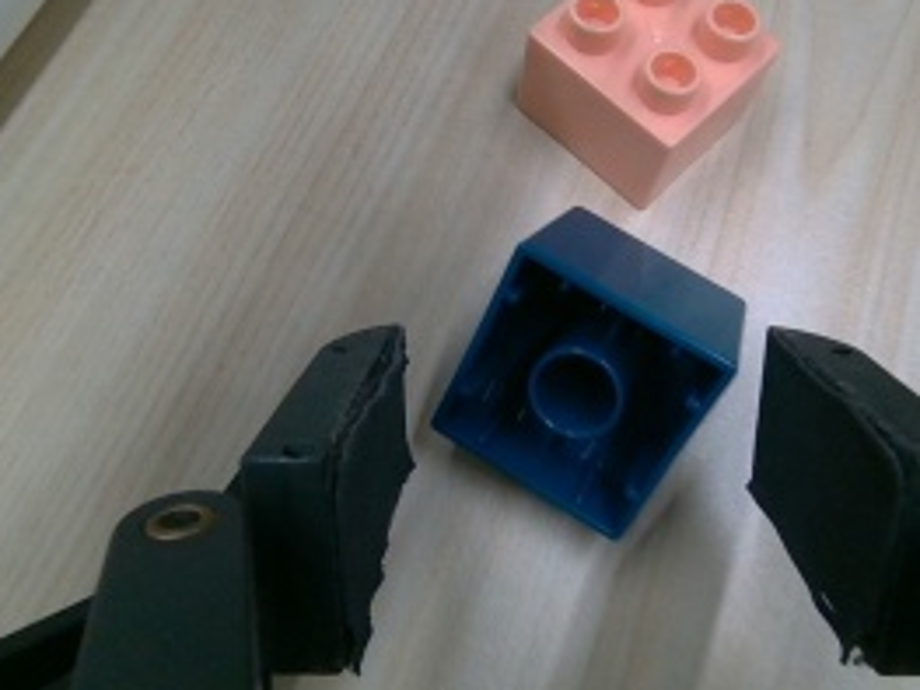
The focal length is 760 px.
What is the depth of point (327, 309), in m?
0.12
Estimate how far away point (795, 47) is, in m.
0.15
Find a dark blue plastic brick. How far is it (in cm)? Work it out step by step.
Position in the image: (599, 359)
Edge pixels: (487, 310), (693, 428)
Size in pixels = √((693 − 487)² + (428 − 310)²) = 237 px
True size ≈ 2.7 cm
Depth = focal length × true size ÷ size in pixels = 760 × 2.7 ÷ 237 = 8.7 cm
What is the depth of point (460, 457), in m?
0.12
